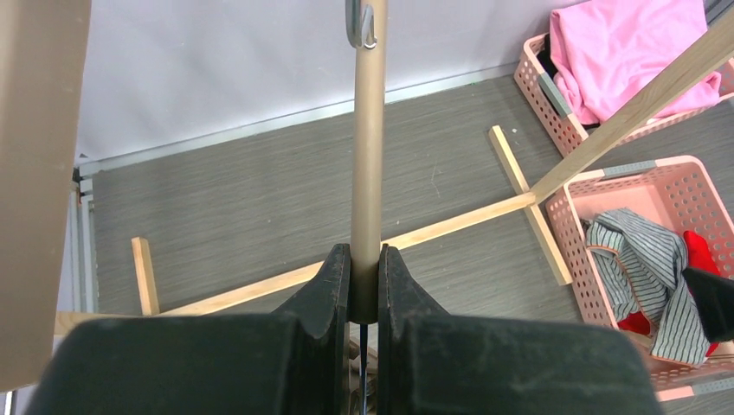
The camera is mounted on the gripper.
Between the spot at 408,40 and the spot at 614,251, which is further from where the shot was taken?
the spot at 408,40
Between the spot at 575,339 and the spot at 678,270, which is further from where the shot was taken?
the spot at 678,270
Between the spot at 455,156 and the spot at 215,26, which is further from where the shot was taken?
the spot at 455,156
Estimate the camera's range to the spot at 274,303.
around 0.553 meters
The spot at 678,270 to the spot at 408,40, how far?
around 0.477 meters
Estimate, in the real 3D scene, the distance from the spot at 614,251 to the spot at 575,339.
around 0.532 meters
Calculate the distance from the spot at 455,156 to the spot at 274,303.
around 0.372 meters
